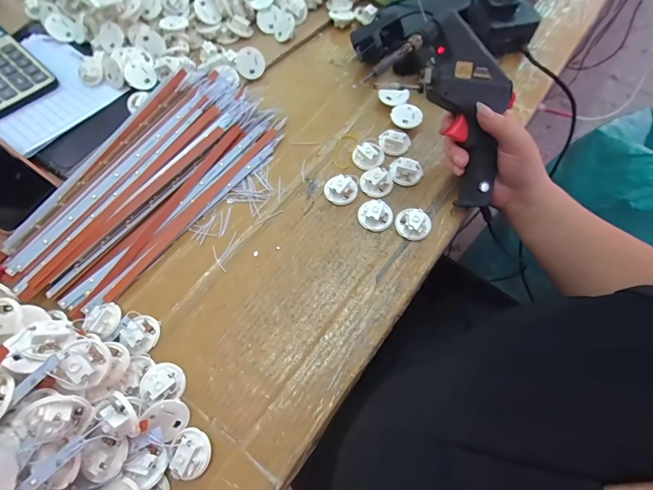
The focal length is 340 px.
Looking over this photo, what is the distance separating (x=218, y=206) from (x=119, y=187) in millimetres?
108

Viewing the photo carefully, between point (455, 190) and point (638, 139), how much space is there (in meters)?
0.60

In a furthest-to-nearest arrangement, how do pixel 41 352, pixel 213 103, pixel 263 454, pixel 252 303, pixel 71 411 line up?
pixel 213 103 > pixel 252 303 > pixel 263 454 > pixel 41 352 > pixel 71 411

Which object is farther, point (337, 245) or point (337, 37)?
point (337, 37)

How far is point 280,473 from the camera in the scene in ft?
0.96

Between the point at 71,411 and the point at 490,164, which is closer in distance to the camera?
the point at 71,411

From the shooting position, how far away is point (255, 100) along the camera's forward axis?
0.45m

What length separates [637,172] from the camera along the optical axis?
57.6cm

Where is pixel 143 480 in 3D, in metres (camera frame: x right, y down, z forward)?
(-0.148, 0.191, 0.276)

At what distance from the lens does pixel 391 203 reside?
0.40 m

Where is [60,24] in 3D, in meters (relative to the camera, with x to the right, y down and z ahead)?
(-0.402, -0.332, 0.514)

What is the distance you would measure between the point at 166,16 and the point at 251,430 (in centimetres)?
56.0

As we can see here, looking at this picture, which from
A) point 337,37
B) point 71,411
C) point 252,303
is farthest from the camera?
point 337,37

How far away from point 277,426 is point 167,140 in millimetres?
335

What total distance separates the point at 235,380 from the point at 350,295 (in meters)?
0.14

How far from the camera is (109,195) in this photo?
38.2 centimetres

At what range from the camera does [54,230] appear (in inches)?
14.35

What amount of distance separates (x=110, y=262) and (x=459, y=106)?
39.9 cm

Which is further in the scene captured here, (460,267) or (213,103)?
(460,267)

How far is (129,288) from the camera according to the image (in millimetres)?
364

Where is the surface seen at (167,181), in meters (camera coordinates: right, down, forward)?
(-0.186, -0.074, 0.399)

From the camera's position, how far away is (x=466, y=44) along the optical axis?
0.32 m

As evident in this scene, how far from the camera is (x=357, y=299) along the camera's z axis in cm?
35.3
